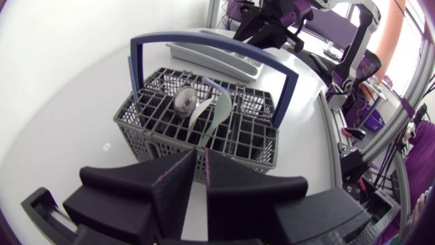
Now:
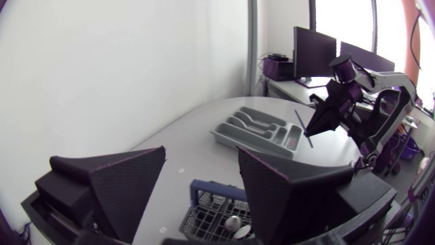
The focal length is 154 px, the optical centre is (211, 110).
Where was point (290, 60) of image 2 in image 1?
[256, 4]
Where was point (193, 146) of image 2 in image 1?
[146, 62]
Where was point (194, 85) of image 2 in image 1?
[153, 12]
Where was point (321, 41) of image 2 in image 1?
out of view
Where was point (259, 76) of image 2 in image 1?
[222, 17]
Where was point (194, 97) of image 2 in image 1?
[152, 24]
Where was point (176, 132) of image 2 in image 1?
hidden
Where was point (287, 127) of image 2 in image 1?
hidden
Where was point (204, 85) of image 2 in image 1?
[164, 14]
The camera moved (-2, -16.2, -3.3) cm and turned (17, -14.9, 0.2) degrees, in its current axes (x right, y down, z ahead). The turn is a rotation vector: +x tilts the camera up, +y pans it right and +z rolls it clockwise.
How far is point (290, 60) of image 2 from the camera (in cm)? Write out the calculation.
Same point in image 1: (256, 4)
Lens distortion: too large to triangulate
Depth ≈ 136.2 cm
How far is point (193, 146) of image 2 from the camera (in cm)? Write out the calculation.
Same point in image 1: (146, 62)
Lens distortion: too large to triangulate
Depth ≈ 63.4 cm
